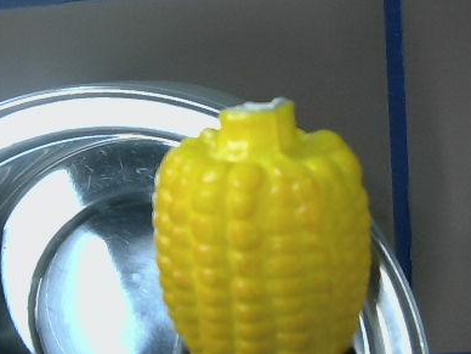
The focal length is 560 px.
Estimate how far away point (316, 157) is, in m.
0.12
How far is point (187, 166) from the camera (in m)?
0.12
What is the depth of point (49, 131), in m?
0.21
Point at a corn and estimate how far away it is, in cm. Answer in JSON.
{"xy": [261, 220], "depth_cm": 11.0}
